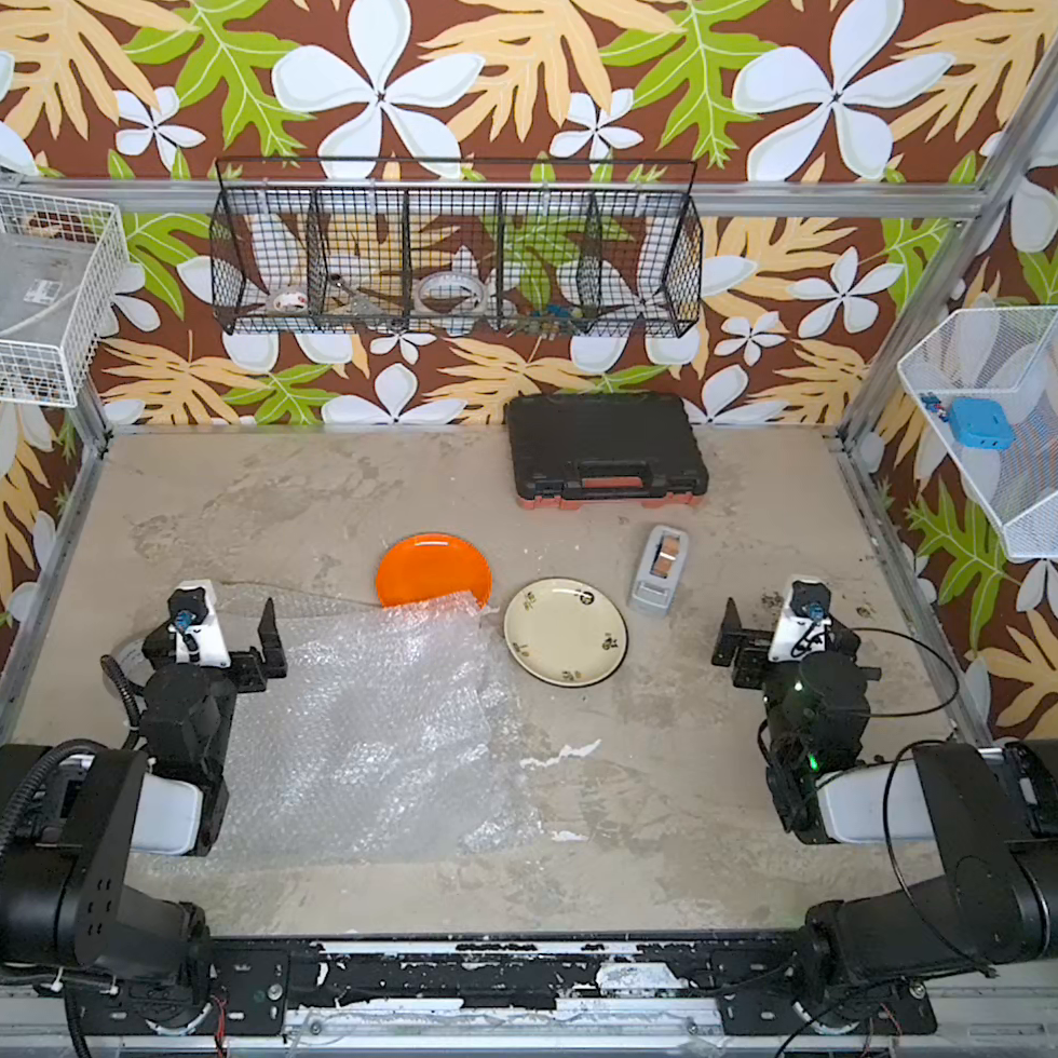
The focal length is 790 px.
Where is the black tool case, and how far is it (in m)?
(567, 449), 1.176 m
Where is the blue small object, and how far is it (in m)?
(985, 422), 0.874 m
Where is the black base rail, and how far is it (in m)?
(258, 990), 0.752 m
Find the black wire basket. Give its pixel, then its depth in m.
(316, 247), 0.982 m
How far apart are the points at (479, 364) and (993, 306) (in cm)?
65.1
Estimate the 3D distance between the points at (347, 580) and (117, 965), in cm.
56.1
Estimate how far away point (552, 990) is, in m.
0.763
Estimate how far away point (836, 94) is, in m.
0.874
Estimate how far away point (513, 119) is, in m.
0.891
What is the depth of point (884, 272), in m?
1.054
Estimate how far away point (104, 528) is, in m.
1.121
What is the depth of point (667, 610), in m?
1.016
